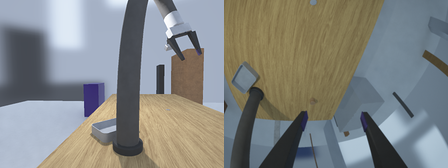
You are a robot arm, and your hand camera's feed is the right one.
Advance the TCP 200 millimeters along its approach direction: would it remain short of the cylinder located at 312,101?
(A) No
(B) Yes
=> B
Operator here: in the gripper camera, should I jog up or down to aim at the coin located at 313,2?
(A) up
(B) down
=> A
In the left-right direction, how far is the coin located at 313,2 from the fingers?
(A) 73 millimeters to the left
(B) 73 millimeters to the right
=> A
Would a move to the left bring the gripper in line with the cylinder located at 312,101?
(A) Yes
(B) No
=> A
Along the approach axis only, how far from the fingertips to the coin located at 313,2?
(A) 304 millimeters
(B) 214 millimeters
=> B
